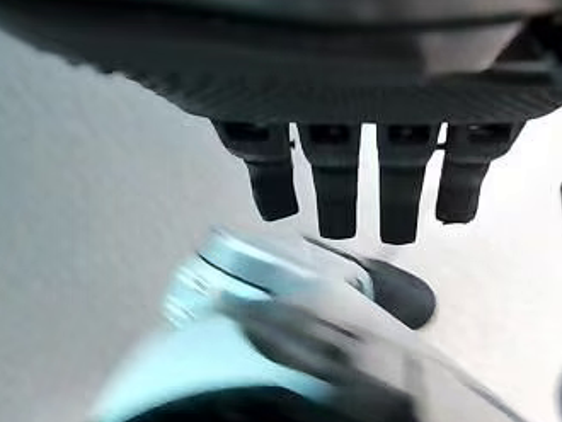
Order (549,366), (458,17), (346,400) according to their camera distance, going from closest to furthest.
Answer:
(458,17)
(346,400)
(549,366)

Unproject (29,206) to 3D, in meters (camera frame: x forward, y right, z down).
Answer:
(0.619, -0.261, 0.001)

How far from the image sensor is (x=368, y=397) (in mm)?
125

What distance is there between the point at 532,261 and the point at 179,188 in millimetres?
375

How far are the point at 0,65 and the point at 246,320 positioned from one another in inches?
21.95

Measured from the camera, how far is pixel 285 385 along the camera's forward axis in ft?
0.434

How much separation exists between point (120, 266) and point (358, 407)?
507mm

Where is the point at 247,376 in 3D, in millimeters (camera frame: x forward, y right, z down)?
(138, -9, 45)

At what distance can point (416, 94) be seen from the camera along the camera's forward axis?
6.3 centimetres

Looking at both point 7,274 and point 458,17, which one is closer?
point 458,17

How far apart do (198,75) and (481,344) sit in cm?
50.6

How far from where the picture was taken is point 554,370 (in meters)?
0.474

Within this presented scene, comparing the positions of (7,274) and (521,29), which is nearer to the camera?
(521,29)

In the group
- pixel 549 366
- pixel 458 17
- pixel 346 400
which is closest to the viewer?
pixel 458 17

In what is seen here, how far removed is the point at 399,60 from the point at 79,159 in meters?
0.597

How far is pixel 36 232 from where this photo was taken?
616 mm

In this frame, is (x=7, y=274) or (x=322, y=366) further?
(x=7, y=274)

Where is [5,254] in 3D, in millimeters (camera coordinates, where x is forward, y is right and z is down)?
(623, -290, 52)

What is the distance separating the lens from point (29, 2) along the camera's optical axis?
58 millimetres

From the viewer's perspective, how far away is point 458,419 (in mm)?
117

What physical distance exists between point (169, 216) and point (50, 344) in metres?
0.195

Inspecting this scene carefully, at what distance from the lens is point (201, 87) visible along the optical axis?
0.067m

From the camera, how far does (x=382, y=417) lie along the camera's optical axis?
0.116 metres
